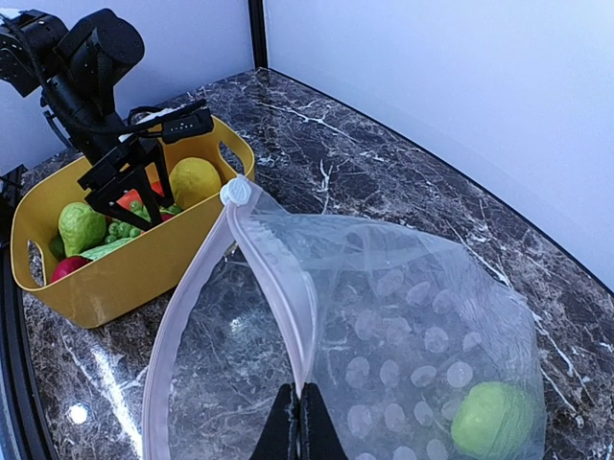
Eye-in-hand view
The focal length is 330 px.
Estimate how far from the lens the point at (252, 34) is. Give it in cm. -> 81.7
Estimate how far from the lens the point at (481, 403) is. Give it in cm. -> 22.8
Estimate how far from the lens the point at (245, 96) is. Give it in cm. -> 72.1
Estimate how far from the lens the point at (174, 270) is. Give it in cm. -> 34.5
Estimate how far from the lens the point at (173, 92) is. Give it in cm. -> 78.6
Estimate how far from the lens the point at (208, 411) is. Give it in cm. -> 28.6
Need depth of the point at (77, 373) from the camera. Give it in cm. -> 30.4
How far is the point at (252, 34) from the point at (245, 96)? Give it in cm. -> 26.4
